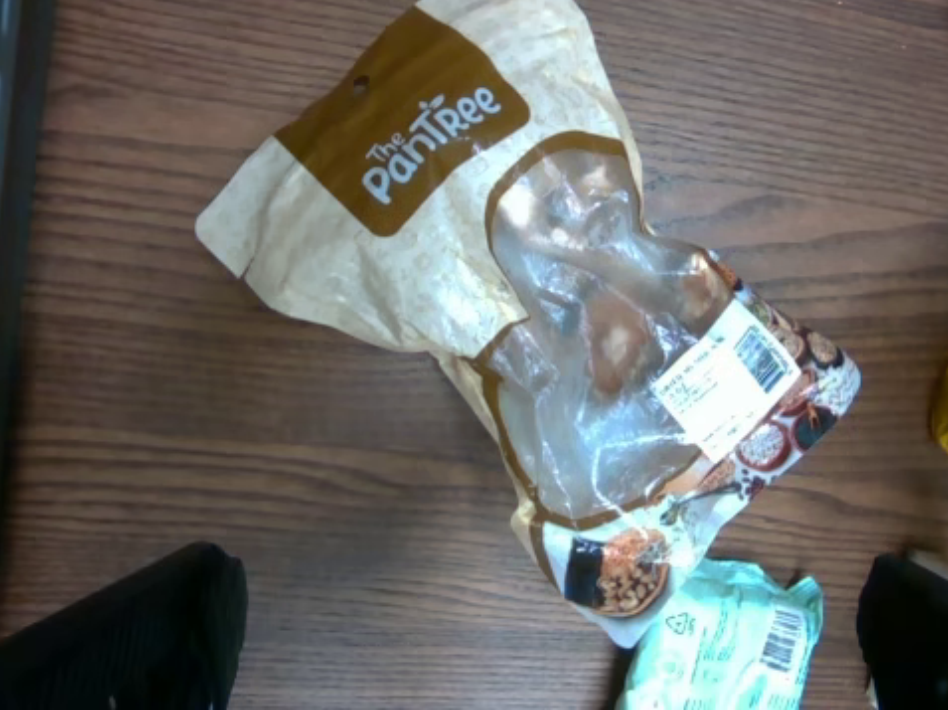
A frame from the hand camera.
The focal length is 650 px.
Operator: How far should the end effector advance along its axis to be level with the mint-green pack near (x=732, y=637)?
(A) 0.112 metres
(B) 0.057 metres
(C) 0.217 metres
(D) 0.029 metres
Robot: A
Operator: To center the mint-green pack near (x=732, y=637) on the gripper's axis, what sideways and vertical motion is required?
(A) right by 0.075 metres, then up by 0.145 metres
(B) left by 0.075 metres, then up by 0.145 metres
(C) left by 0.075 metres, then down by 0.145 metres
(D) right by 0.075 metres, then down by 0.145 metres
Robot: D
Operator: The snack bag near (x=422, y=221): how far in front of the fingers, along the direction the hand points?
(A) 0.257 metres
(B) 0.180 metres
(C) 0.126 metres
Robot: C
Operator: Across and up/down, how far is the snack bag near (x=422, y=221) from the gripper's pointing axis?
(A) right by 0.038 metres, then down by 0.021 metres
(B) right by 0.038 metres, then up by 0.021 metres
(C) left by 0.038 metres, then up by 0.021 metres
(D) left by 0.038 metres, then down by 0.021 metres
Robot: C
